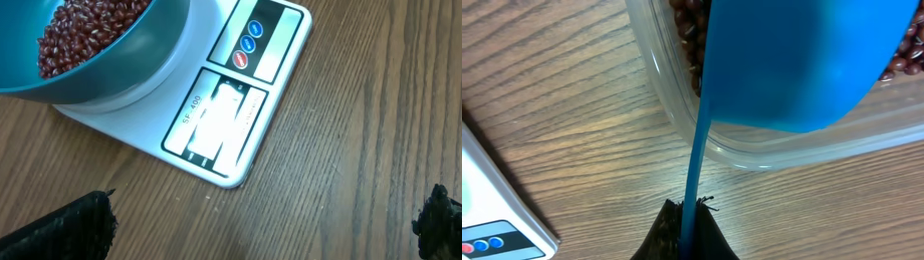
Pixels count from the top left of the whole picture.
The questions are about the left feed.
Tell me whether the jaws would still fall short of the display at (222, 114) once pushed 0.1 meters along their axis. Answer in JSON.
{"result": true}
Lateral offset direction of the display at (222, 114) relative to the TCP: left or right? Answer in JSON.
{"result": "left"}
